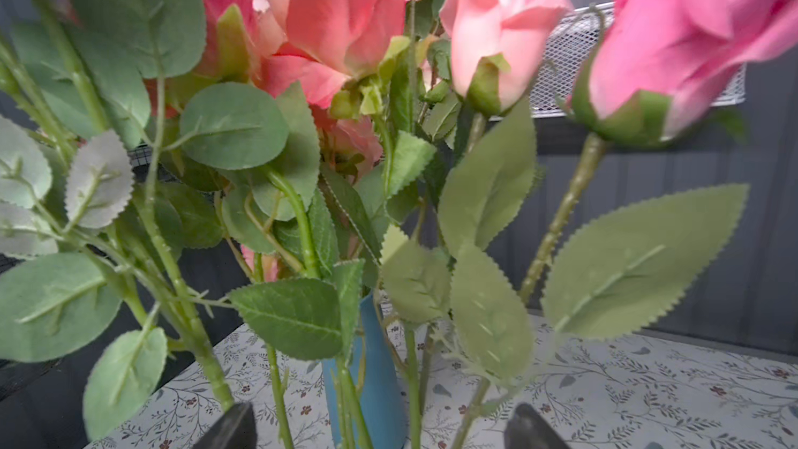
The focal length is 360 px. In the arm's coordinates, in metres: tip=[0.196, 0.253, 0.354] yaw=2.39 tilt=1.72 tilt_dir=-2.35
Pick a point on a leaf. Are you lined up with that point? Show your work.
Leaf: at (631, 260)
Going straight down, the gripper lands: below the picture
Error right in the picture ≈ 0.092 m
Error up in the picture ≈ 0.041 m
Picture right, in the arm's axes = (cos(yaw), sin(yaw)) = (cos(2.39), sin(2.39)) = (-0.731, 0.683)
Picture up, in the arm's axes = (-sin(yaw), cos(yaw)) = (-0.683, -0.731)
Move = error right × picture right + error up × picture up = 0.092 × (-0.731, 0.683) + 0.041 × (-0.683, -0.731) = (-0.095, 0.033) m
New position = tip + move = (0.196, 0.253) + (-0.095, 0.033) = (0.101, 0.286) m
Length of the move = √((-0.095)² + 0.033²) = 0.101 m
Lined up (within 0.02 m)? 0.101 ≥ 0.02, so no
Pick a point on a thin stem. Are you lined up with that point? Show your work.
Thin stem: at (595, 147)
Going straight down, the gripper lands: below the picture
Error right in the picture ≈ 0.085 m
Error up in the picture ≈ 0.052 m
Picture right, in the arm's axes = (cos(yaw), sin(yaw)) = (cos(2.39), sin(2.39)) = (-0.731, 0.683)
Picture up, in the arm's axes = (-sin(yaw), cos(yaw)) = (-0.683, -0.731)
Move = error right × picture right + error up × picture up = 0.085 × (-0.731, 0.683) + 0.052 × (-0.683, -0.731) = (-0.098, 0.020) m
New position = tip + move = (0.196, 0.253) + (-0.098, 0.020) = (0.098, 0.273) m
Length of the move = √((-0.098)² + 0.020²) = 0.100 m
Lined up (within 0.02 m)? 0.100 ≥ 0.02, so no
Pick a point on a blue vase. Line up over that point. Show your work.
Blue vase: at (384, 412)
Going straight down, the gripper lands: below the picture
Error right in the picture ≈ -0.033 m
Error up in the picture ≈ 0.269 m
Picture right, in the arm's axes = (cos(yaw), sin(yaw)) = (cos(2.39), sin(2.39)) = (-0.731, 0.683)
Picture up, in the arm's axes = (-sin(yaw), cos(yaw)) = (-0.683, -0.731)
Move = error right × picture right + error up × picture up = -0.033 × (-0.731, 0.683) + 0.269 × (-0.683, -0.731) = (-0.160, -0.219) m
New position = tip + move = (0.196, 0.253) + (-0.160, -0.219) = (0.036, 0.034) m
Length of the move = √((-0.160)² + (-0.219)²) = 0.271 m
Lined up already (within 0.02 m)? 0.271 ≥ 0.02, so no
